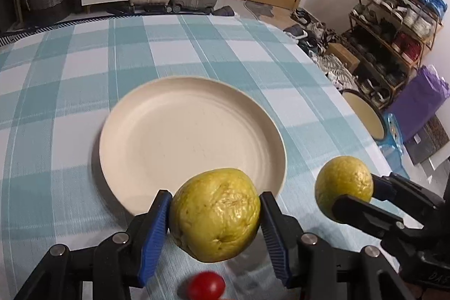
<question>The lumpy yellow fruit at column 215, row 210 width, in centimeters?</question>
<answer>About 4.4 centimeters, judging by the image.</answer>
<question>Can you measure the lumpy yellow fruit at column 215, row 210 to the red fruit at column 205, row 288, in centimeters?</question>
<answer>roughly 9.9 centimeters</answer>
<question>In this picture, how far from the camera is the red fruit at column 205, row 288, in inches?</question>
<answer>The red fruit at column 205, row 288 sits about 5.7 inches away.</answer>
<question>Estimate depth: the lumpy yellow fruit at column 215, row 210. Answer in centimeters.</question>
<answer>It's about 9.5 centimeters away.</answer>
